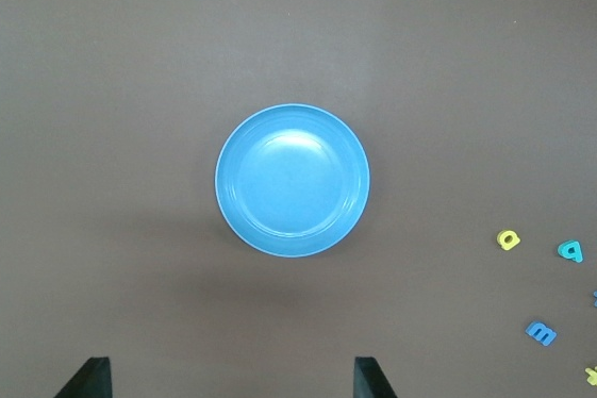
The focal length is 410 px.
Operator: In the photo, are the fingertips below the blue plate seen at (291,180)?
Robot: Yes.
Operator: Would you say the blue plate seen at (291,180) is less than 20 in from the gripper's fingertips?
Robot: Yes.
